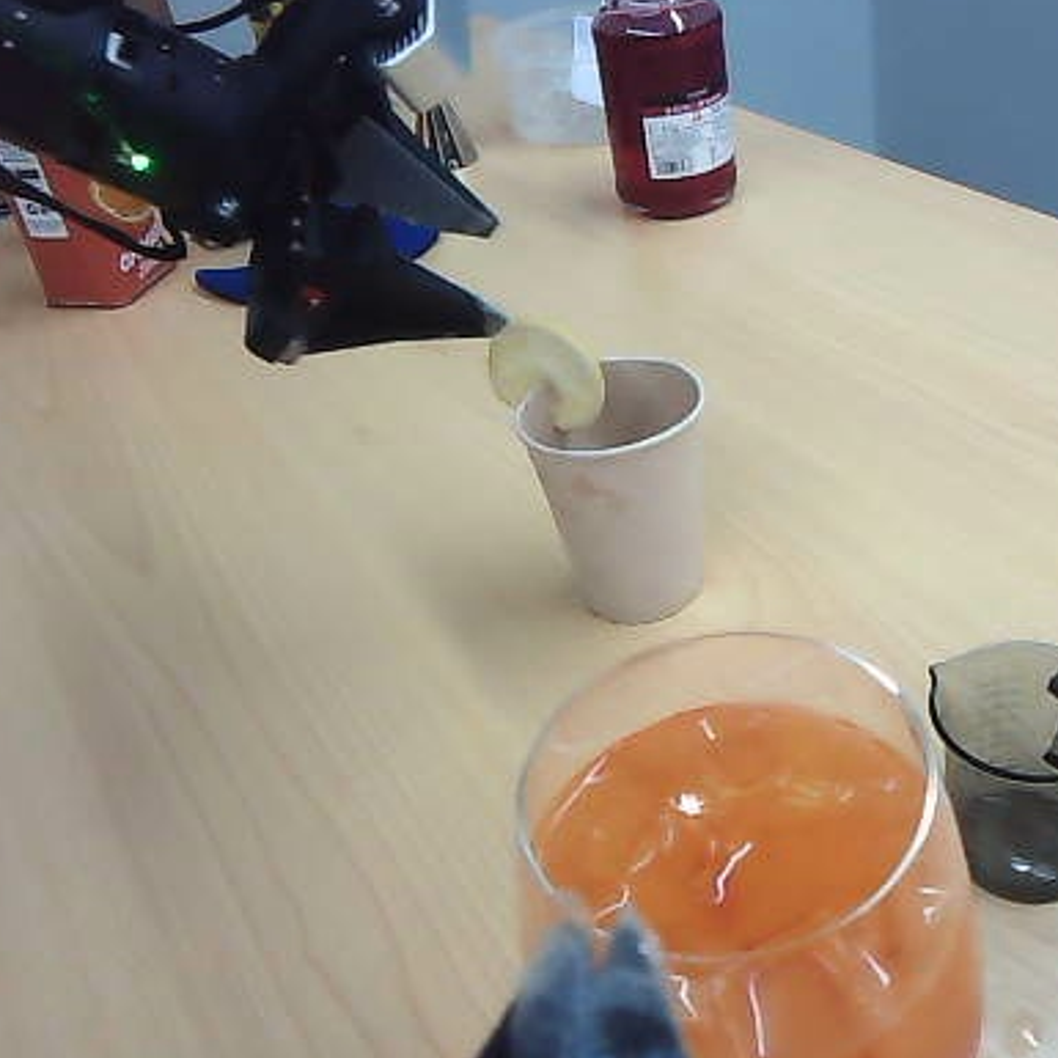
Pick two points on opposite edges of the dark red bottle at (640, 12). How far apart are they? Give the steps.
Physical size ≈ 8.0 cm
Opposite edges: (598, 16), (718, 6)
Size in the image = sqrt((718 - 598)^2 + (16 - 6)^2) = 120 px
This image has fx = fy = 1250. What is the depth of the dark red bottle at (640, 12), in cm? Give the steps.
Depth = focal length * physical size / size in the image = 1250 * 8.0 / 120 = 83.3 cm
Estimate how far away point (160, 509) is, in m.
0.639
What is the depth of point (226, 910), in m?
0.426
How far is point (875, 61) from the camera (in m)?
2.443
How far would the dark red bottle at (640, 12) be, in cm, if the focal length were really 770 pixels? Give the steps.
Depth = focal length * physical size / size in the image = 770 * 8.0 / 120 = 51.3 cm
